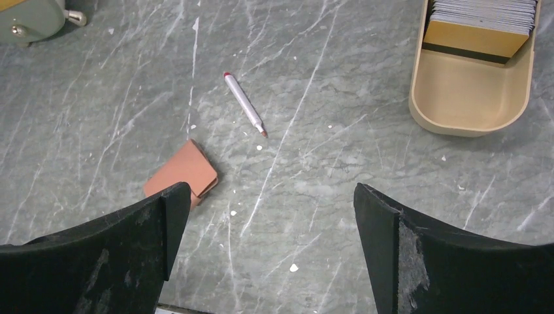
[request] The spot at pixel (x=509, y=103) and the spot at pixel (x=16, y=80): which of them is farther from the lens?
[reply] spot at pixel (x=16, y=80)
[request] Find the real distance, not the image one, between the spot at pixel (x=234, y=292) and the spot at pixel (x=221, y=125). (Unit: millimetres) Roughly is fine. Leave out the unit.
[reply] 226
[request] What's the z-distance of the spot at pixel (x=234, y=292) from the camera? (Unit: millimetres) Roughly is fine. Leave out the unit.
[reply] 370
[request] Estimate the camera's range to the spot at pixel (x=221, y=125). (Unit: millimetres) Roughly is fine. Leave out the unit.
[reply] 407
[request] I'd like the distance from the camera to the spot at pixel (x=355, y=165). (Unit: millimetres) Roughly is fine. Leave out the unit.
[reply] 344
